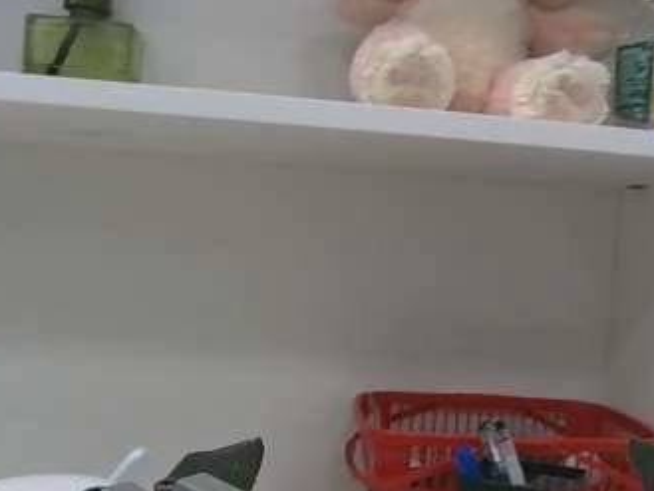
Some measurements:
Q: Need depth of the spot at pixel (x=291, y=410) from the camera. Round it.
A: Approximately 75 centimeters.
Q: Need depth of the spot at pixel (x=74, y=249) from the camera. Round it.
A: Approximately 75 centimeters.
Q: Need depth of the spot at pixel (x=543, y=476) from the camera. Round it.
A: Approximately 53 centimeters.
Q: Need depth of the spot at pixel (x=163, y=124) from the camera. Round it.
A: Approximately 56 centimeters.
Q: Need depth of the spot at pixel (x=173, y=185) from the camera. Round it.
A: Approximately 75 centimeters.
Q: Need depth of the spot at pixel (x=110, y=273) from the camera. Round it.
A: Approximately 75 centimeters.
